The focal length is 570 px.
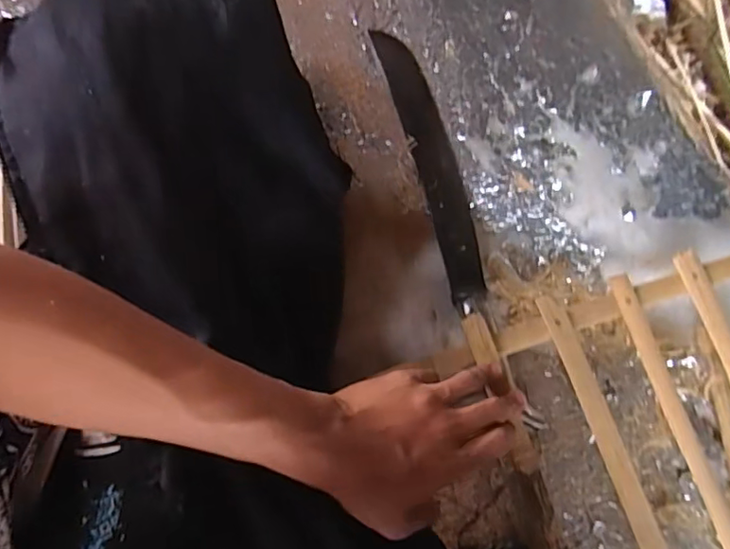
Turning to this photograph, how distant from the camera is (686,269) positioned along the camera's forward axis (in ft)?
1.621

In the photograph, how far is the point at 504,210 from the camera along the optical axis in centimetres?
53.2

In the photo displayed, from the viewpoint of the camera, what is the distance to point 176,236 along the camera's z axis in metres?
0.394

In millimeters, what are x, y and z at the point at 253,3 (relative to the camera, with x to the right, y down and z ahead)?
(-85, -206, 430)

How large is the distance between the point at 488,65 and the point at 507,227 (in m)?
0.165

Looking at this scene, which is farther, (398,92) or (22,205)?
(398,92)

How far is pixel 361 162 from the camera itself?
0.550 m

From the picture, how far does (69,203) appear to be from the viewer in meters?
0.364

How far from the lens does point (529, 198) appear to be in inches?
20.75

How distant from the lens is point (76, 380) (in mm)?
289

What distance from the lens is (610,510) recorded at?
472 mm

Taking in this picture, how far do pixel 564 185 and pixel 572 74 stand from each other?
0.124 m

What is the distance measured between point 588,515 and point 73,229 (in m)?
0.452

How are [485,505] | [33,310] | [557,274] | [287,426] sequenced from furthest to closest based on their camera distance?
[557,274] → [485,505] → [287,426] → [33,310]

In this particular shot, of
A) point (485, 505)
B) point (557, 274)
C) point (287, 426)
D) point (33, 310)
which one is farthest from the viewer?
point (557, 274)

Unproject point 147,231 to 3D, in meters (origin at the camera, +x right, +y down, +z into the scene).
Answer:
(-0.148, -0.029, 0.385)

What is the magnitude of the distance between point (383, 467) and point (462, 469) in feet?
0.190

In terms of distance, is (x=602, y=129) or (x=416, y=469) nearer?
(x=416, y=469)

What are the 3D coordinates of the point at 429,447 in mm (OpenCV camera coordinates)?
(44, 117, 382)

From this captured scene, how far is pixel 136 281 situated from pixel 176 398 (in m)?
0.110

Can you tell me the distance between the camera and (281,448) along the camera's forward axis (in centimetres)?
34.5

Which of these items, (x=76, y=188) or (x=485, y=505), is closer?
(x=76, y=188)

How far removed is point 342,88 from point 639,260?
1.064 feet
